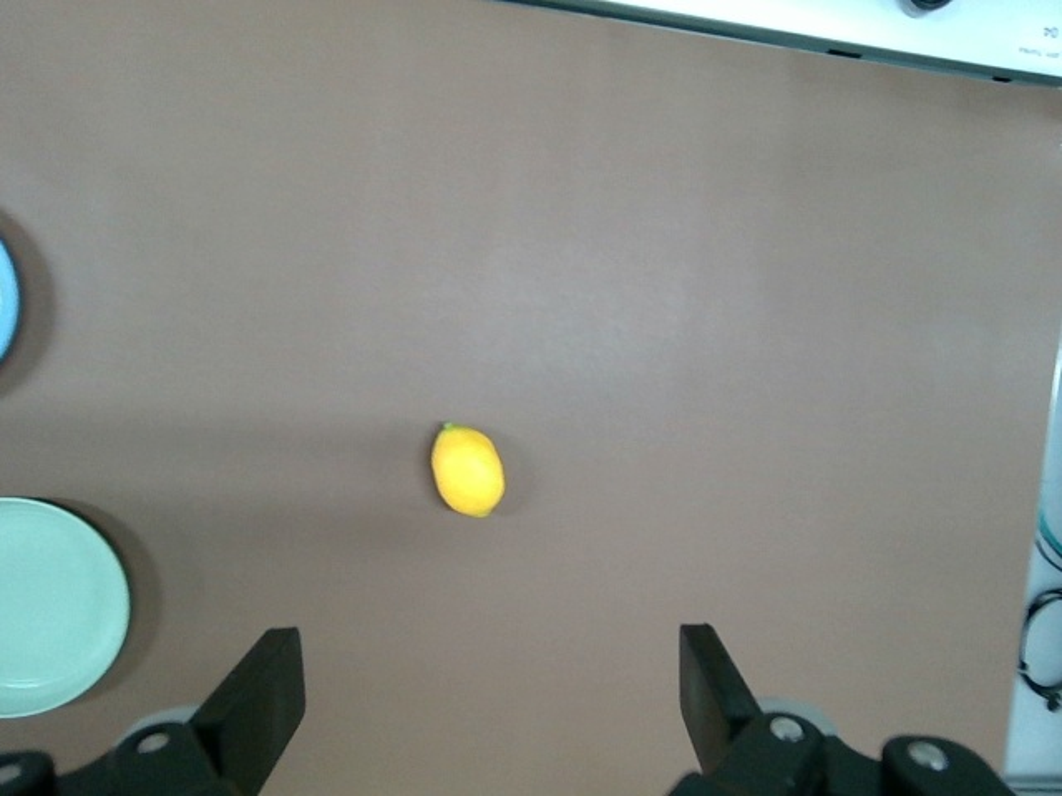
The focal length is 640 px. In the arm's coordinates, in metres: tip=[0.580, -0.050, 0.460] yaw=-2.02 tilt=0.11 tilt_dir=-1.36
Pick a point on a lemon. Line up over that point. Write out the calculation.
Lemon: pixel (467, 463)
Spot straight below the gripper: (478, 446)
Gap right in the picture ≈ -0.010 m
Gap up in the picture ≈ -0.015 m
Picture right, in the arm's axes = (cos(yaw), sin(yaw)) = (cos(-2.02), sin(-2.02)) = (-0.434, -0.901)
Picture up, in the arm's axes = (-sin(yaw), cos(yaw)) = (0.901, -0.434)
Move = gap right · picture right + gap up · picture up = -0.010 · (-0.434, -0.901) + (-0.015) · (0.901, -0.434) = (-0.009, 0.016) m
New position = tip + move = (0.580, -0.050) + (-0.009, 0.016) = (0.571, -0.034) m
Length of the move = √((-0.009)² + 0.016²) = 0.018 m
Lined up to begin with (within 0.02 m)? 0.018 < 0.02, so yes
